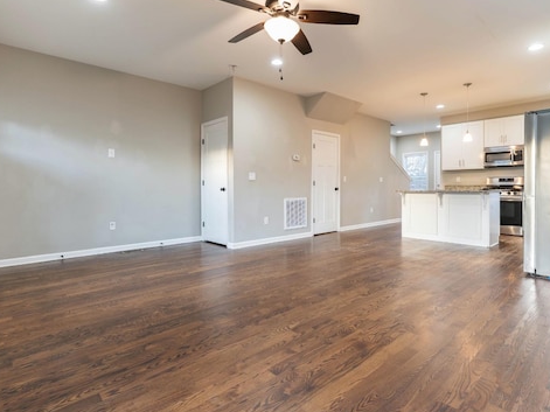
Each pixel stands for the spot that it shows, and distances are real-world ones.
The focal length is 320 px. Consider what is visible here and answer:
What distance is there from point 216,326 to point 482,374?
1.70 m

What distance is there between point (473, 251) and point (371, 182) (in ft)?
11.4

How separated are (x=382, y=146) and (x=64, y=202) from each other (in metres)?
6.81

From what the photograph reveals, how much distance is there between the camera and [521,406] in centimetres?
138

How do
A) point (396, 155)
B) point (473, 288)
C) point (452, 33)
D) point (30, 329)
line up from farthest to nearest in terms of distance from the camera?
point (396, 155) > point (452, 33) > point (473, 288) > point (30, 329)

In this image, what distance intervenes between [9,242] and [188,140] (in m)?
2.87

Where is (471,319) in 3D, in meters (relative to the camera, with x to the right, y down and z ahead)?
(1.48, 0.85, 2.31)

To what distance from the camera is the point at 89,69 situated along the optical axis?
16.0 ft

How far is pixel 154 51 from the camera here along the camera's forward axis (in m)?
4.34

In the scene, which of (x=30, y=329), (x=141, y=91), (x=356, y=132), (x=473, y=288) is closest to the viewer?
(x=30, y=329)

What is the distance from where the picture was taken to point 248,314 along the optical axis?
258cm

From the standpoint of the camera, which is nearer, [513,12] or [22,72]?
[513,12]

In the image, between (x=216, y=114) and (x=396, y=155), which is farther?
(x=396, y=155)

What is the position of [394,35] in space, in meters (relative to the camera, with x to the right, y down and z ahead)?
(1.40, -1.99, 3.62)

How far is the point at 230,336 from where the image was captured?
222 centimetres

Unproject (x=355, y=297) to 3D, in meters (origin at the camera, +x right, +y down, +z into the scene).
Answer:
(0.74, 0.83, 2.88)

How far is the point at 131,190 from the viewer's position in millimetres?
5319

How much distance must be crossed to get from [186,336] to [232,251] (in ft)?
9.33

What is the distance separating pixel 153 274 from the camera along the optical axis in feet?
12.6

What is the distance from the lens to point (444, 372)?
1.68m

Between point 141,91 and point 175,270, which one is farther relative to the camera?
point 141,91

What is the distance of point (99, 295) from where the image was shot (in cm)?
315

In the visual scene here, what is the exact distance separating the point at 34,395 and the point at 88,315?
3.43 feet
